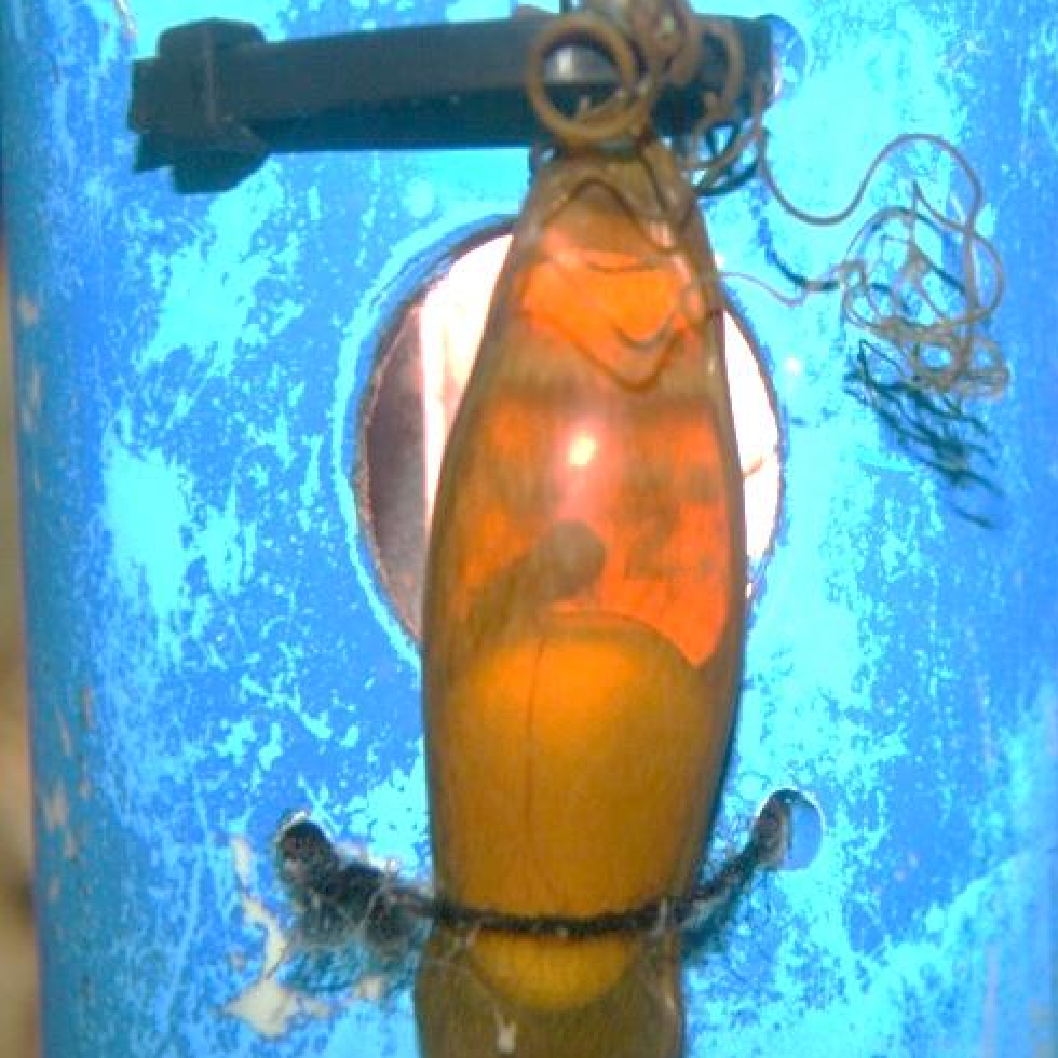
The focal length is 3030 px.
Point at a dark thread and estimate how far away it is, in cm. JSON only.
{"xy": [409, 907], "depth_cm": 16.2}
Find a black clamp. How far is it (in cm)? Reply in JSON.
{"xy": [374, 91], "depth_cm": 15.3}
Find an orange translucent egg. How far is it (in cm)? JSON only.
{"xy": [575, 687], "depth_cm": 14.4}
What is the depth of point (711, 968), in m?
0.16
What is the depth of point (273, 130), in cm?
16.0
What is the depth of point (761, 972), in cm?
16.3
